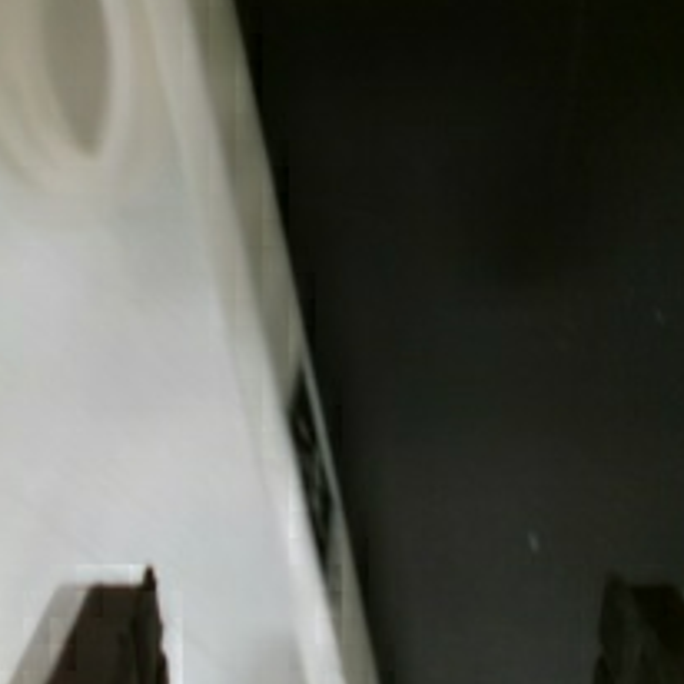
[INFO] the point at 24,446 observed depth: 133 millimetres
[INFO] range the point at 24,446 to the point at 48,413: 9 millimetres
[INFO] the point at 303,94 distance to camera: 114 millimetres
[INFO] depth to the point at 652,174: 112 millimetres
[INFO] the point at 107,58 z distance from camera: 115 millimetres
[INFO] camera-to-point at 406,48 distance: 111 millimetres
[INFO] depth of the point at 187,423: 129 millimetres
